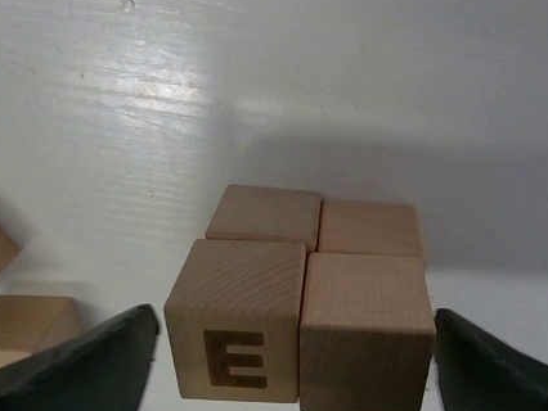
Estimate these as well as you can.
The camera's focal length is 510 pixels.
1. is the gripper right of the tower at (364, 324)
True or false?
False
